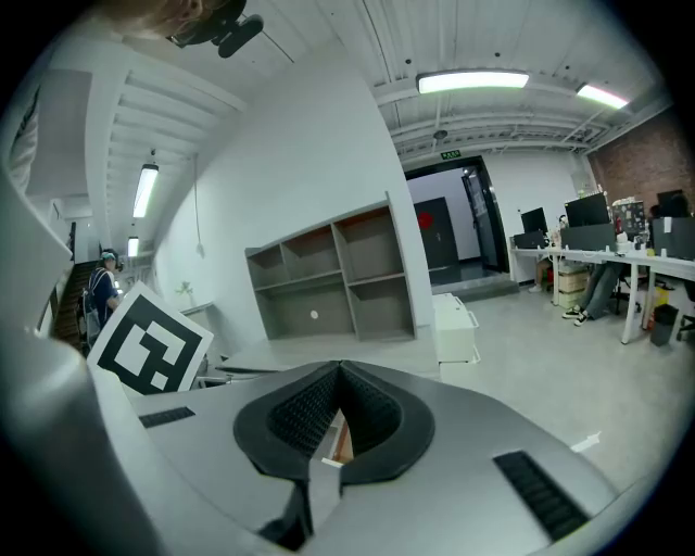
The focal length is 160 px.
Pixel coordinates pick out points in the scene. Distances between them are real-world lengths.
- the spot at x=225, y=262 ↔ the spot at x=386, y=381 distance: 1.496 m
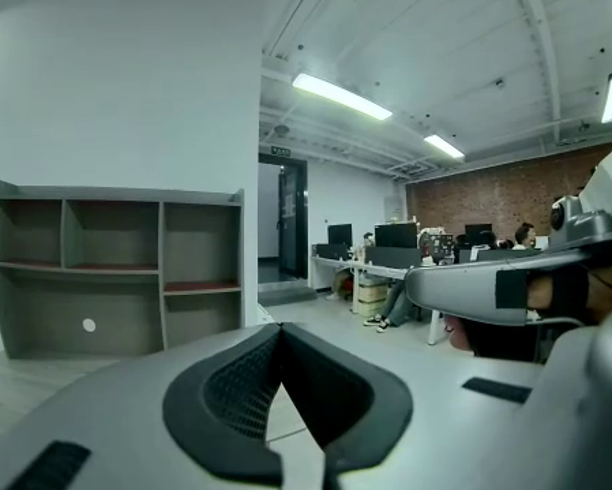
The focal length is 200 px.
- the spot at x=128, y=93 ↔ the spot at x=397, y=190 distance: 5.672 m
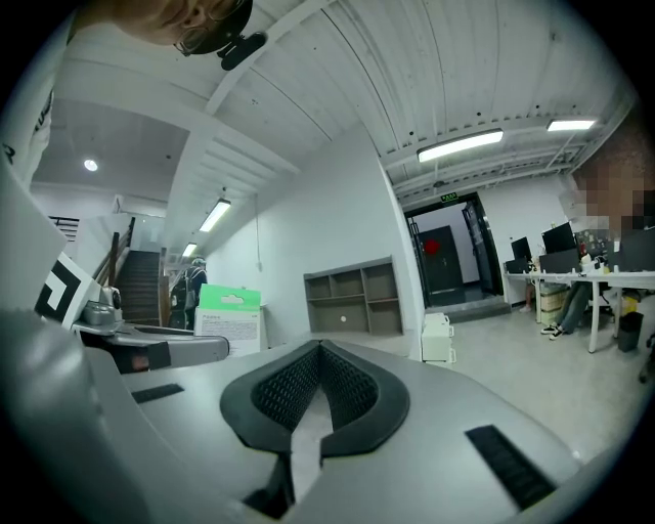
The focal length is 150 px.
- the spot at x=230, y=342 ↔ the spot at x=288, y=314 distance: 1.745 m
